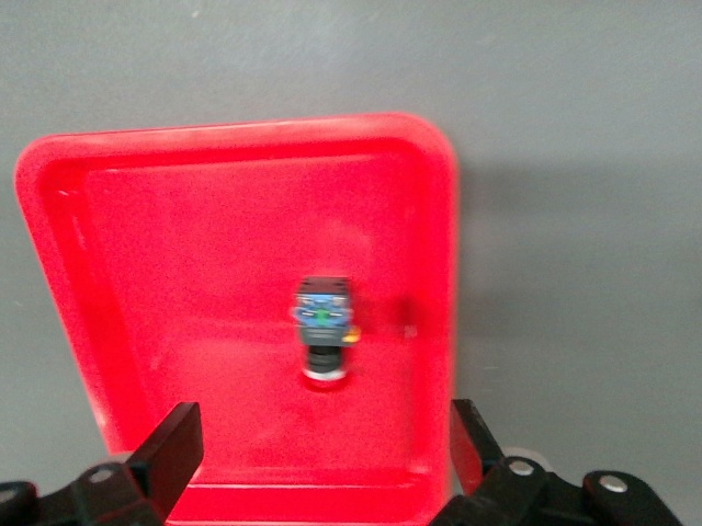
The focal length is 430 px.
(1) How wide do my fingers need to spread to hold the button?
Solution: Approx. 3.6 centimeters
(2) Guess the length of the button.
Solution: Approx. 7.3 centimeters
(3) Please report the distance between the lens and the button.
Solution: Approx. 28.1 centimeters
